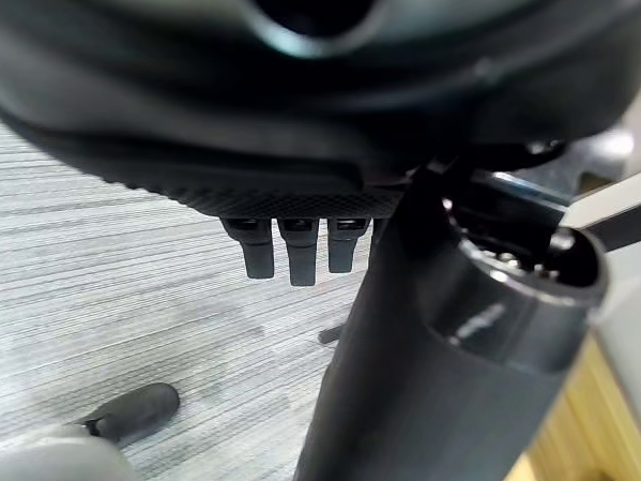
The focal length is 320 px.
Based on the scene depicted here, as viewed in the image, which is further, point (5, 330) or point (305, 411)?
point (305, 411)

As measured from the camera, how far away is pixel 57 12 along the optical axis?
41mm

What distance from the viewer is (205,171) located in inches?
2.45

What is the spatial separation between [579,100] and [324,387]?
80 millimetres

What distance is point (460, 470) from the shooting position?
6.1cm

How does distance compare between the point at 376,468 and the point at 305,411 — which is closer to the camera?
the point at 376,468

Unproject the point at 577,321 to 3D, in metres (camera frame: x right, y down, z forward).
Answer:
(0.041, 0.013, 0.050)

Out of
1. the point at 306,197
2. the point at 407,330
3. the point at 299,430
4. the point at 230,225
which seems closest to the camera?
the point at 407,330

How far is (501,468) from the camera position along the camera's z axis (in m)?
0.061

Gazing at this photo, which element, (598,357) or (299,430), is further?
(299,430)

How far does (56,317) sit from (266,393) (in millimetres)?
324

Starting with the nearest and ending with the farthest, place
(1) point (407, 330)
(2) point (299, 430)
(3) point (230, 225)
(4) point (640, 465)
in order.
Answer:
(1) point (407, 330) < (3) point (230, 225) < (4) point (640, 465) < (2) point (299, 430)

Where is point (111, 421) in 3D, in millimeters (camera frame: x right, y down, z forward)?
(-251, 218, 395)

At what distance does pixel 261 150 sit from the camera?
5.8 cm

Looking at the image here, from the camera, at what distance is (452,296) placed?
53mm

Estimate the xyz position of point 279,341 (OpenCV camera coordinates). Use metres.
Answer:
(-0.073, 0.181, 0.579)

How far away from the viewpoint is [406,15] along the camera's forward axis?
1.59 inches

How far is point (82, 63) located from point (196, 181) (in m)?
0.024

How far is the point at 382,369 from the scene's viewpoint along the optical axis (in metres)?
0.064

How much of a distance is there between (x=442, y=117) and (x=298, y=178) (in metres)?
0.028

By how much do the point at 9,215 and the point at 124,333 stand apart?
0.226m

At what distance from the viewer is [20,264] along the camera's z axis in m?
0.463

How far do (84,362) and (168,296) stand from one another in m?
0.135
